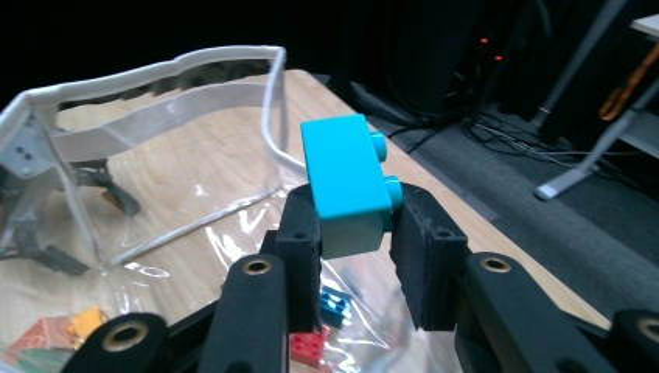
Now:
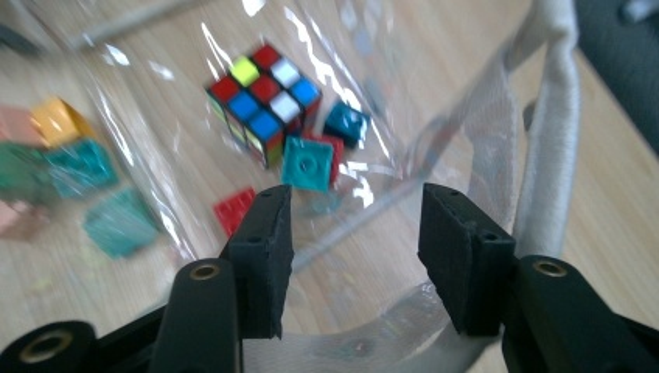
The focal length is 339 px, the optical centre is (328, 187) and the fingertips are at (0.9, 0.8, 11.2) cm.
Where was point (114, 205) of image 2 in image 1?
out of view
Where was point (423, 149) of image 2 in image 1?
[396, 315]
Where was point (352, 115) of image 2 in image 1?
[335, 298]
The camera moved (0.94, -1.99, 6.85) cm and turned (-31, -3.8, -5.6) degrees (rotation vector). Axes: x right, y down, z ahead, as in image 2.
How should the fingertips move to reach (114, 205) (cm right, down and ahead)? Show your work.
In image 1: out of view, so can't triangulate
Depth by eye ≈ 22.5 cm
Right of the camera = (x - centre x) · depth / focal length = (114 - 328) · 22.5 / 339 = -14.2 cm
Down from the camera = (y - centre y) · depth / focal length = (205 - 187) · 22.5 / 339 = 1.2 cm
Offset = (right, down, depth) - fingertips = (-14.2, 1.2, 22.5) - (0.9, 0.8, 11.2) = (-15.1, 0.4, 11.3) cm
Is that point where the fingertips would close? no
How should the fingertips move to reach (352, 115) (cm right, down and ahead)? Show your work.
In image 1: (335, 298)
Lens distortion: small
Without the rotation = (335, 298) rotated by (31, 3.8, 5.6) degrees = (356, 111)
Shift in x = 356 - 352 = 4 px, too small to triangulate
Depth by eye ≈ 25.7 cm
Right of the camera = (x - centre x) · depth / focal length = (352 - 328) · 25.7 / 339 = 1.8 cm
Down from the camera = (y - centre y) · depth / focal length = (115 - 187) · 25.7 / 339 = -5.5 cm
Offset = (right, down, depth) - fingertips = (1.8, -5.5, 25.7) - (0.9, 0.8, 11.2) = (0.9, -6.3, 14.5) cm
Is that point where the fingertips would close? no
